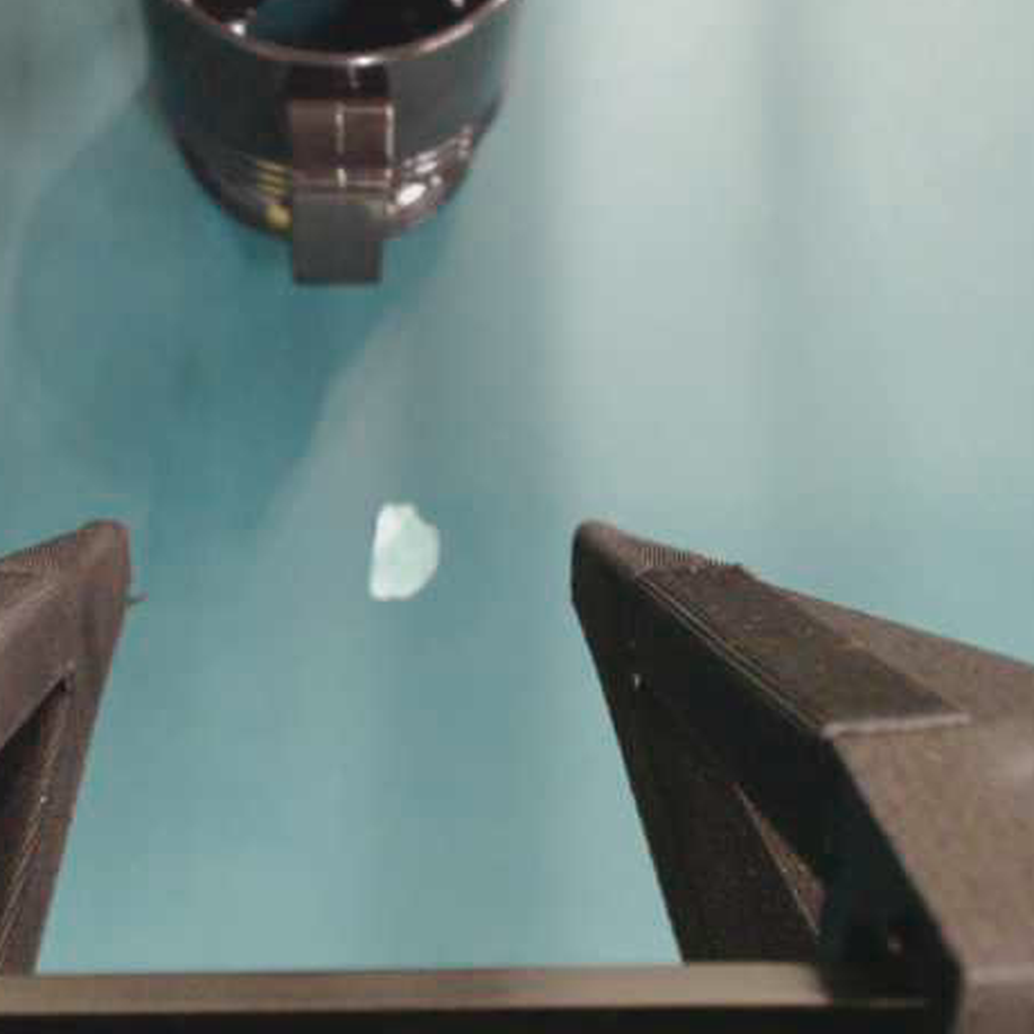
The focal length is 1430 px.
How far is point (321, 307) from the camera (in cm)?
28.1
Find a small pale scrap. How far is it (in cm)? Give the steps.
Pixel: (408, 544)
Edge pixels: (405, 505), (405, 600)
Apparent span = 600 − 505 = 95 px
Real span ≈ 1.8 cm
Depth = focal length × real span ÷ apparent span = 1430 × 1.8 ÷ 95 = 27.1 cm
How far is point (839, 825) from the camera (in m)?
0.097
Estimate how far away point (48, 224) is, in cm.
28.4
